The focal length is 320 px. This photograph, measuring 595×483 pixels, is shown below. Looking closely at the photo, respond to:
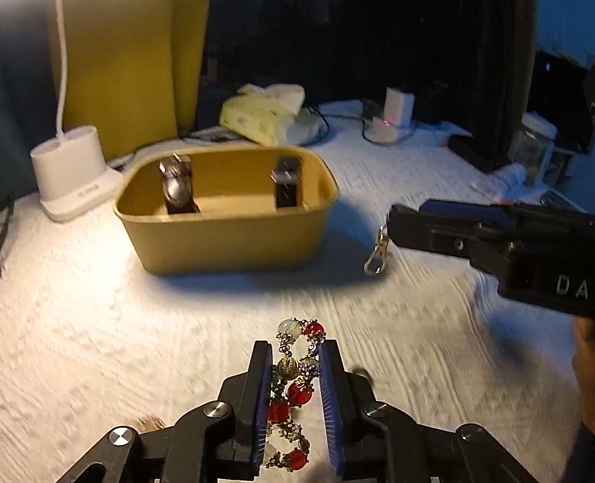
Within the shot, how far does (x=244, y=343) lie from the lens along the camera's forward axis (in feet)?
0.599

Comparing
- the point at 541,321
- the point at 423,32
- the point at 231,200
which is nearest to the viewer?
the point at 541,321

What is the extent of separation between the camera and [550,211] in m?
0.140

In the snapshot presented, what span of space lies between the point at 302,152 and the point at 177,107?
0.905 feet

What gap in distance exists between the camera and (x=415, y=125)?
48.0 cm

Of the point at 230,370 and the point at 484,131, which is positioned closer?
the point at 230,370

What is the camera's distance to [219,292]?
21.4 cm

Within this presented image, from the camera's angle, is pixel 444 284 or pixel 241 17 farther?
pixel 241 17

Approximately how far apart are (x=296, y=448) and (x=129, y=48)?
44.8 cm

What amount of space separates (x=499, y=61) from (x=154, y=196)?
1.011 metres

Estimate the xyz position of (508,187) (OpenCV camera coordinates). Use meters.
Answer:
(0.288, -0.079, 0.360)

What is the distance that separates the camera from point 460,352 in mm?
181

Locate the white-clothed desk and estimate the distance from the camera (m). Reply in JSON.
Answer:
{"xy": [92, 341], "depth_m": 0.168}

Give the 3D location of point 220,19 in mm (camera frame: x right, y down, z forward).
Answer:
(-135, -404, 454)

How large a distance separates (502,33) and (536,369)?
3.249ft

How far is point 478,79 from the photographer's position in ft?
2.577

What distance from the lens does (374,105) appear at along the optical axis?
56.0cm

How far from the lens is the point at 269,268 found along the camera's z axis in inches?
9.14
